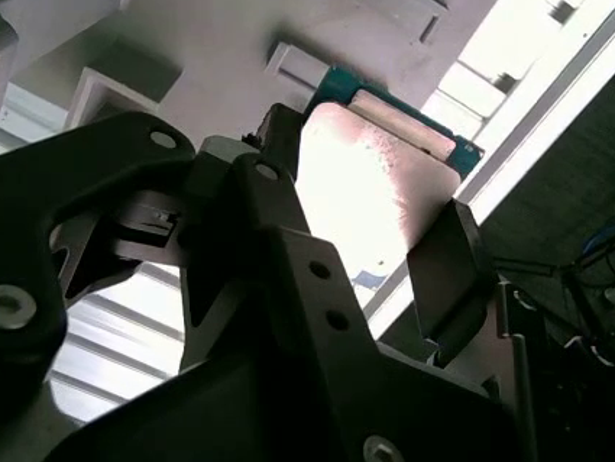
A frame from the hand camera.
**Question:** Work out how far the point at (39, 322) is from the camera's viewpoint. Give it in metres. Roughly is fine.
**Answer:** 0.07 m

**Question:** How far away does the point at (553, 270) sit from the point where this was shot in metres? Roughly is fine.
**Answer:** 1.16 m

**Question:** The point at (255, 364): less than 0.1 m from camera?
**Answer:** Yes

